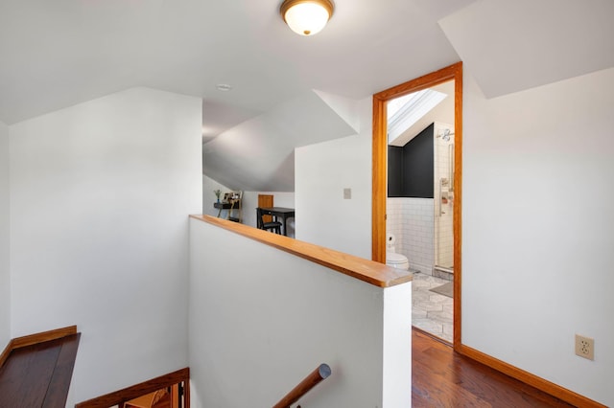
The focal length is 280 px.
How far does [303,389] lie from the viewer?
3.71ft

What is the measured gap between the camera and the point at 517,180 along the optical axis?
5.89 ft

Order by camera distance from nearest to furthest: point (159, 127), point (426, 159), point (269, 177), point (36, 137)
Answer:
point (36, 137), point (159, 127), point (426, 159), point (269, 177)

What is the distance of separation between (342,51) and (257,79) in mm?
878

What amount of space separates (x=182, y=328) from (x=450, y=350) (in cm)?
260

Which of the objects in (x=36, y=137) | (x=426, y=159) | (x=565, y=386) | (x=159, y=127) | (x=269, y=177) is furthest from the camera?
(x=269, y=177)

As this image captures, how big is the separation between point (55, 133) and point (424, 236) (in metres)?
4.43

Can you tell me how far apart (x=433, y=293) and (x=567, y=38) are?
2.77 metres

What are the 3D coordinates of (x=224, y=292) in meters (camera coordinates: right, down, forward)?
(-0.63, 0.68, 2.14)

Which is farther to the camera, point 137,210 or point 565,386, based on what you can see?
point 137,210

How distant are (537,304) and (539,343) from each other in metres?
0.23

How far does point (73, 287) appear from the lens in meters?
2.52

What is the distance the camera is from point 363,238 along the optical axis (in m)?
2.96

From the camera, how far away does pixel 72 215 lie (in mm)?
2494

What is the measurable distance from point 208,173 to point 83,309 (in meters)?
5.03

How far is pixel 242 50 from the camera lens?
2.01 m

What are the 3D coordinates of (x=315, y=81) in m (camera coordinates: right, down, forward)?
(0.08, -1.13, 2.59)

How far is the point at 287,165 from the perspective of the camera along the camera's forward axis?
457 centimetres

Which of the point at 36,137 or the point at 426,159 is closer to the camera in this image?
the point at 36,137

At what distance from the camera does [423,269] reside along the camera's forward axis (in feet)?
13.8

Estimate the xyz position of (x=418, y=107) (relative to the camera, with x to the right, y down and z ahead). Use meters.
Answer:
(1.51, -1.30, 3.79)

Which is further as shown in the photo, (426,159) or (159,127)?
(426,159)

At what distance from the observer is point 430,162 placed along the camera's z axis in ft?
13.4
